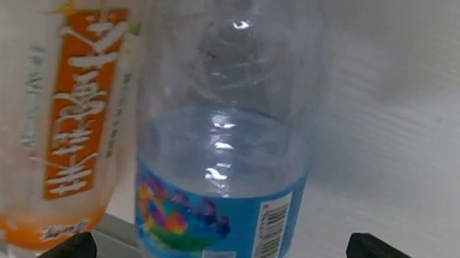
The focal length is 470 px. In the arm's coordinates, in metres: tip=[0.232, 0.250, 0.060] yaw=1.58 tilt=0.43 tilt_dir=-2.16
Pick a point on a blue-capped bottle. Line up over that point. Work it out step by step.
Blue-capped bottle: pixel (234, 76)
Where the gripper would land: (225, 231)
Offset right in the image: about -0.012 m
Offset up in the image: about 0.036 m
Image right, in the arm's axes = (cos(yaw), sin(yaw)) = (cos(1.58), sin(1.58)) = (-0.009, 1.000)
Image up, in the arm's axes = (-sin(yaw), cos(yaw)) = (-1.000, -0.009)
Move = offset right * image right + offset up * image up = -0.012 * (-0.009, 1.000) + 0.036 * (-1.000, -0.009) = (-0.036, -0.012) m
Target = tip + move = (0.232, 0.250) + (-0.036, -0.012) = (0.196, 0.238) m
Length of the move = sqrt((-0.036)^2 + (-0.012)^2) = 0.038 m
Lined up before moving (within 0.02 m)? 0.038 >= 0.02, so no
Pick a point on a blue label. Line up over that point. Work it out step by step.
Blue label: pixel (204, 237)
Where the gripper would land: (225, 231)
Offset right in the image: about -0.007 m
Offset up in the image: about -0.003 m
Image right, in the arm's axes = (cos(yaw), sin(yaw)) = (cos(1.58), sin(1.58)) = (-0.009, 1.000)
Image up, in the arm's axes = (-sin(yaw), cos(yaw)) = (-1.000, -0.009)
Move = offset right * image right + offset up * image up = -0.007 * (-0.009, 1.000) + (-0.003) * (-1.000, -0.009) = (0.003, -0.007) m
Target = tip + move = (0.232, 0.250) + (0.003, -0.007) = (0.235, 0.243) m
Length of the move = sqrt(0.003^2 + (-0.007)^2) = 0.008 m
Lined up before moving (within 0.02 m)? 0.008 < 0.02, so yes
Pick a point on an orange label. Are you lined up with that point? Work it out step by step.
Orange label: pixel (93, 34)
Where the gripper would land: (225, 231)
Offset right in the image: about -0.048 m
Offset up in the image: about 0.055 m
Image right, in the arm's axes = (cos(yaw), sin(yaw)) = (cos(1.58), sin(1.58)) = (-0.009, 1.000)
Image up, in the arm's axes = (-sin(yaw), cos(yaw)) = (-1.000, -0.009)
Move = offset right * image right + offset up * image up = -0.048 * (-0.009, 1.000) + 0.055 * (-1.000, -0.009) = (-0.055, -0.048) m
Target = tip + move = (0.232, 0.250) + (-0.055, -0.048) = (0.177, 0.202) m
Length of the move = sqrt((-0.055)^2 + (-0.048)^2) = 0.073 m
Lined up (within 0.02 m)? 0.073 >= 0.02, so no
